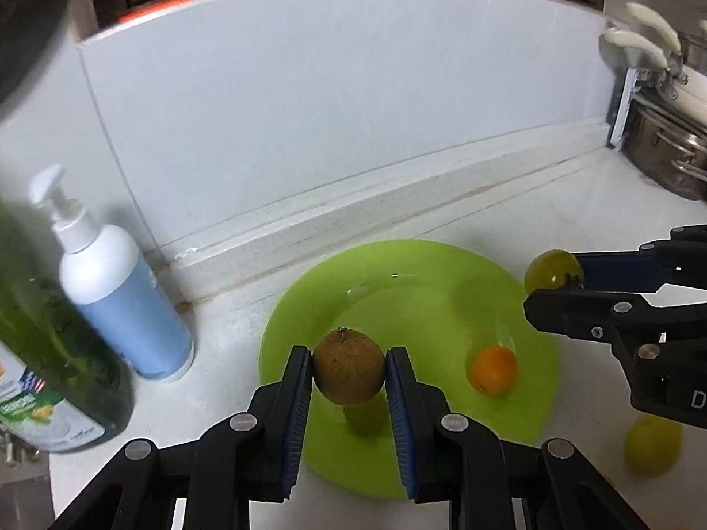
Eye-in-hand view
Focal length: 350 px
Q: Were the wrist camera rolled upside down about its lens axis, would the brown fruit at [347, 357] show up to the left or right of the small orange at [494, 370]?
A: Right.
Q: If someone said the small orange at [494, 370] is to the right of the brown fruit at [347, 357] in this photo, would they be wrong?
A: No.
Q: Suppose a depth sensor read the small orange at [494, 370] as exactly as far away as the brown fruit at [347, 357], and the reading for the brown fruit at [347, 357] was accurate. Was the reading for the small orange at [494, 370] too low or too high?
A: Too low.
